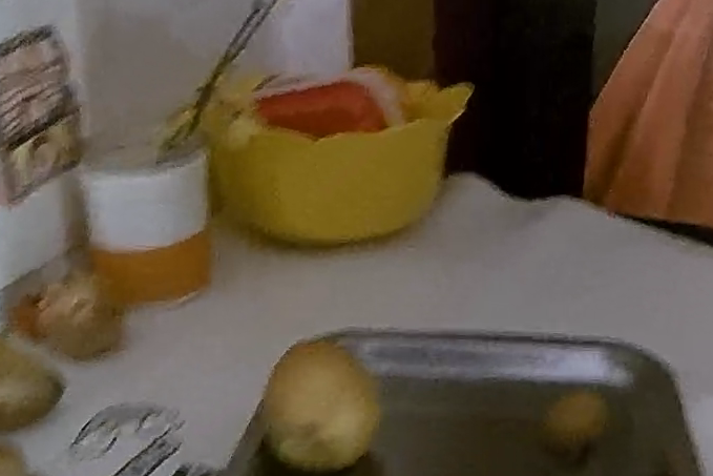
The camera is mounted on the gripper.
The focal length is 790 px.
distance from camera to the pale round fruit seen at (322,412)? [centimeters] approx. 32.3 centimeters
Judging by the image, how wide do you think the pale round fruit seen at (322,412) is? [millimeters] approx. 49 millimeters
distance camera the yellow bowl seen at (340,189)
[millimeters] approx. 523 millimeters
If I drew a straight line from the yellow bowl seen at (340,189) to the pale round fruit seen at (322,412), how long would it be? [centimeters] approx. 23.9 centimeters
